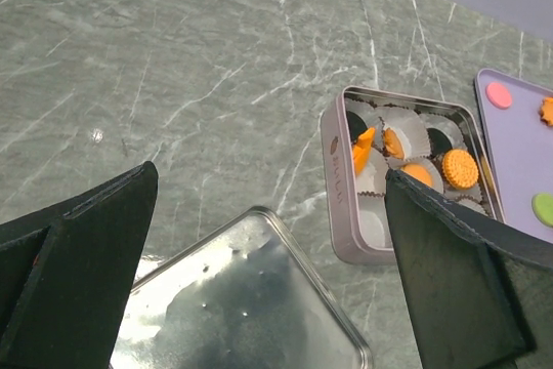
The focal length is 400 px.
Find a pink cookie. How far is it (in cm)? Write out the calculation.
Position in the image: (499, 95)
Edges: (488, 85), (509, 106)
Span in pixels = √((509 - 488)² + (106 - 85)²) = 30 px
Actual span ≈ 4.4 cm
Depth = focal length · actual span / span in pixels = 400 · 4.4 / 30 = 58.7 cm
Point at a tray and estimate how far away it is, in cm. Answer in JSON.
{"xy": [524, 149], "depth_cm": 57.6}
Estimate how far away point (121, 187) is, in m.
0.12
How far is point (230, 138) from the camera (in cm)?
43.0
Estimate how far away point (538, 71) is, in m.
0.69
